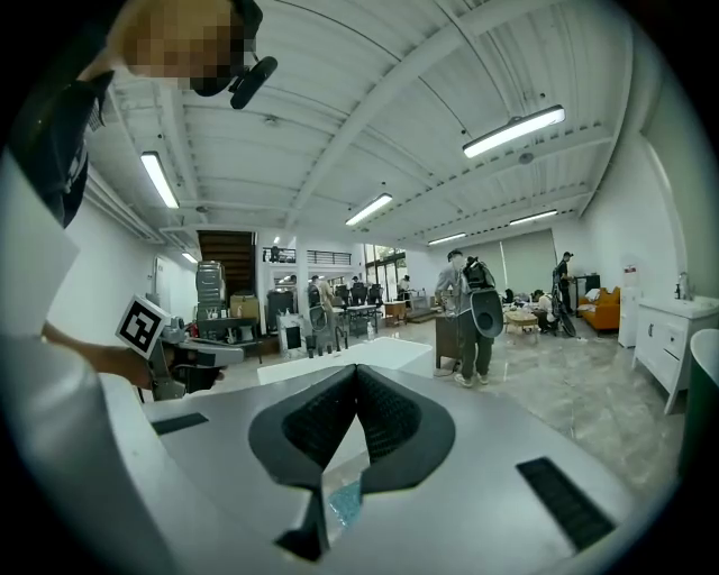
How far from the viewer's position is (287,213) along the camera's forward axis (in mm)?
3322

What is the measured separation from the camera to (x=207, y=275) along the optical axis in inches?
111.48

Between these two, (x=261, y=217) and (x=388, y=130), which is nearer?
(x=388, y=130)

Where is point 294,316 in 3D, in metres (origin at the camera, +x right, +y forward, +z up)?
(-1.265, 3.195, -0.637)

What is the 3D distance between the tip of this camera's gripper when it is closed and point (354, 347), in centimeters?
181.2

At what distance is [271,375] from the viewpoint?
1131 millimetres

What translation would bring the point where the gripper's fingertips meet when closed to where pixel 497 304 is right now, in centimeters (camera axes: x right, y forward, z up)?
(135.4, 126.4, -15.1)

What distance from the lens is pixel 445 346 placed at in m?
2.051

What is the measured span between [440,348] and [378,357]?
3.946 ft

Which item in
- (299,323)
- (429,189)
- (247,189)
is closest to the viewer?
(247,189)

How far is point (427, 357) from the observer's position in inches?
56.61

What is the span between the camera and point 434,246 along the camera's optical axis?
5.196 metres

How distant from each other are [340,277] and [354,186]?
10.157 feet

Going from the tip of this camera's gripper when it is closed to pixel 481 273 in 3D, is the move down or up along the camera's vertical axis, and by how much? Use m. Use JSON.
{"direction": "up", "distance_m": 0.160}

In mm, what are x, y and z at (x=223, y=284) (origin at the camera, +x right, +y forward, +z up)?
(-2901, 3045, -15)

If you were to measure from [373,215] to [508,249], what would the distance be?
4.362m

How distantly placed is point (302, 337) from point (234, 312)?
1.469m

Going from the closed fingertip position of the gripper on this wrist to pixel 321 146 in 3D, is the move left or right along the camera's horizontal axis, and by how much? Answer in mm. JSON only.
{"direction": "left", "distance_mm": 443}

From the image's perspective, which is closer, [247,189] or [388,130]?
[388,130]

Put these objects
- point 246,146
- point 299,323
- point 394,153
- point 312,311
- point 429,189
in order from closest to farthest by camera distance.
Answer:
point 246,146
point 394,153
point 429,189
point 299,323
point 312,311

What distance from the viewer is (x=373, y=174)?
233.0 cm

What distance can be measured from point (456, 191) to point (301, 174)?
2513 millimetres

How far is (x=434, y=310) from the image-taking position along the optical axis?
5.915 metres

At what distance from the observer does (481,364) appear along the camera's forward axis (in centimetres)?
154.6

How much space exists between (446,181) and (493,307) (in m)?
2.273

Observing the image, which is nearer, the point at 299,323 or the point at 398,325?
the point at 299,323

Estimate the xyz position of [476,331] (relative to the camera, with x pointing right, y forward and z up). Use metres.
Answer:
(1.243, 1.533, -0.505)
